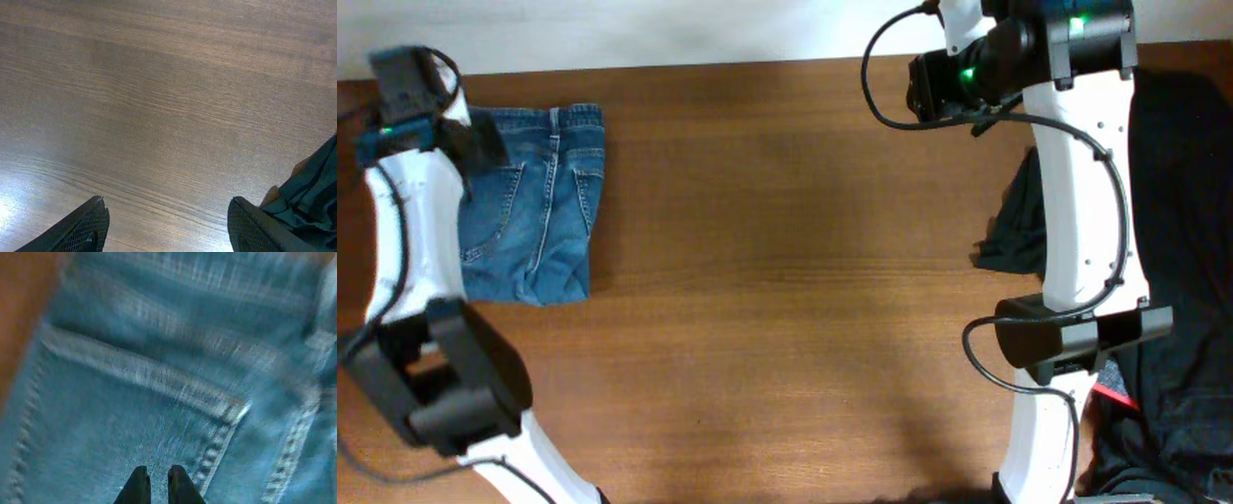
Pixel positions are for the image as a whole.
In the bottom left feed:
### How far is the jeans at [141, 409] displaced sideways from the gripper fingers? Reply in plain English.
The lateral shift required before the jaws line up with the jeans at [141, 409] is 0.012 m left.

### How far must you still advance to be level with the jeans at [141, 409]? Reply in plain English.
The gripper's remaining advance to be level with the jeans at [141, 409] is 0.092 m.

